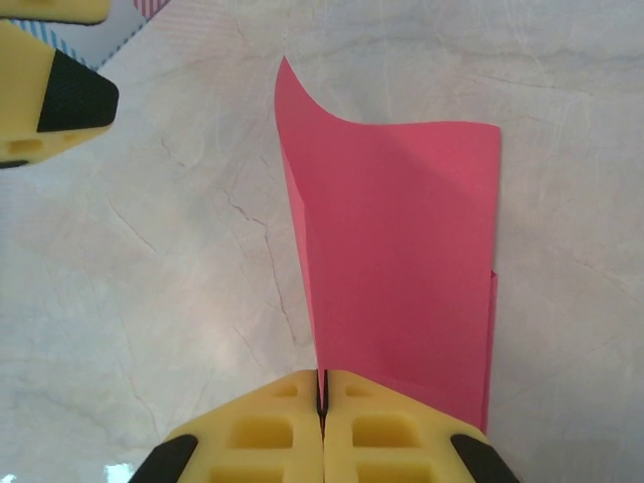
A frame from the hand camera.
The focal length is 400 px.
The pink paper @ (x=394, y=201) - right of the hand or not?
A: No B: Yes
B
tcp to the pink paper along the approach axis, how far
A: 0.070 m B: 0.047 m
A
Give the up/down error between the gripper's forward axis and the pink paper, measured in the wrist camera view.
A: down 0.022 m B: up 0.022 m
B
